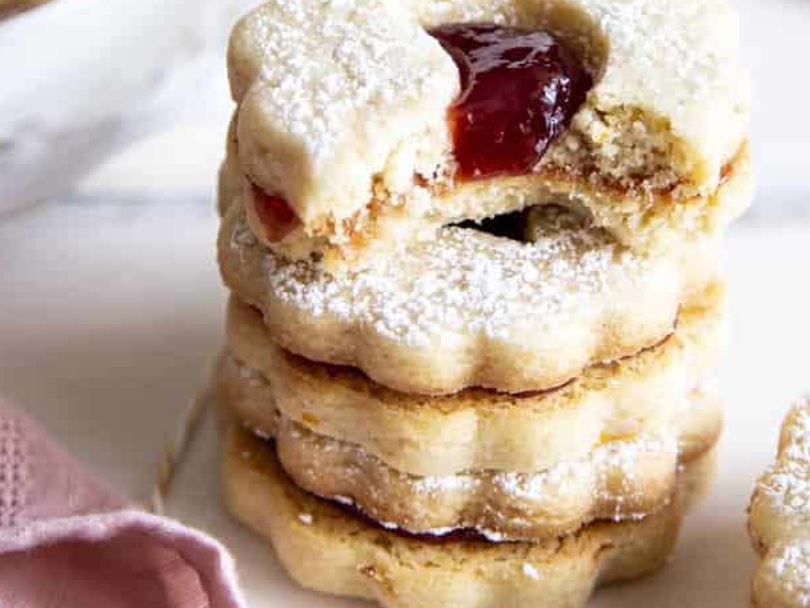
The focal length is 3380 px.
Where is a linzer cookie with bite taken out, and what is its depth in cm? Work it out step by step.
Location: (481, 86)
Opposite edges: (239, 106), (737, 66)
Span in pixels = √((737 − 239)² + (106 − 66)²) = 500 px
True span ≈ 5.6 cm
Depth = focal length × true span / span in pixels = 3380 × 5.6 / 500 = 37.9 cm
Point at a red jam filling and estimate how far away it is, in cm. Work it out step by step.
Location: (509, 95)
Opposite edges: (501, 174), (516, 30)
Span in pixels = √((516 − 501)² + (174 − 30)²) = 145 px
True span ≈ 1.6 cm
Depth = focal length × true span / span in pixels = 3380 × 1.6 / 145 = 37.3 cm
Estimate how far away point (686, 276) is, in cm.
37.9
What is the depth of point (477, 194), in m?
0.377
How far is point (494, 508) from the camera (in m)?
0.380
